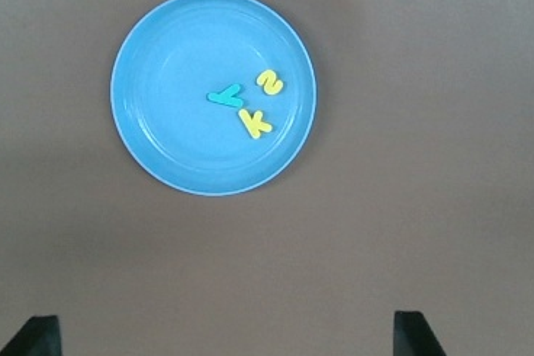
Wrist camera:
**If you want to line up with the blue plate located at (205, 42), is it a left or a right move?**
left

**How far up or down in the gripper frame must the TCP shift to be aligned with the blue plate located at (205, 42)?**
up 9.5 cm

